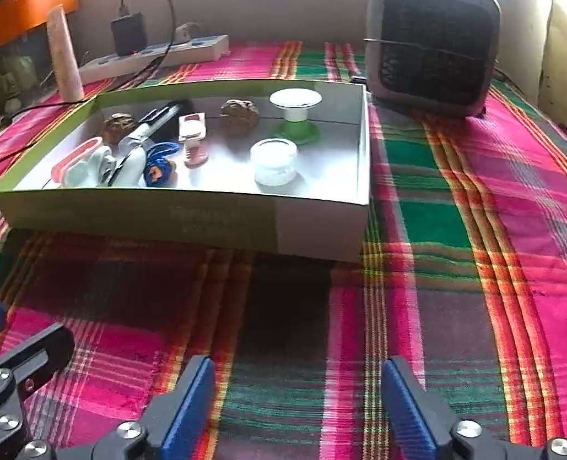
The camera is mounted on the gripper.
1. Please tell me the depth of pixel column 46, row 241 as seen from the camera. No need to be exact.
In camera coordinates, pixel column 46, row 241 has a depth of 178 mm.
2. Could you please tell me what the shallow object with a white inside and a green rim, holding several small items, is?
It is an open, shallow box.
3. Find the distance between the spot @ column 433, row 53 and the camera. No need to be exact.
The spot @ column 433, row 53 sits 240 mm from the camera.
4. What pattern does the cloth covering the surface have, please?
The cloth has a colourful plaid pattern of crossing stripes.
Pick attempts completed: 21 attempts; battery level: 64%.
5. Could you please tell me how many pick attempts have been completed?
21 attempts
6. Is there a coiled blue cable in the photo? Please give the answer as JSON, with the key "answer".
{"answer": "yes"}
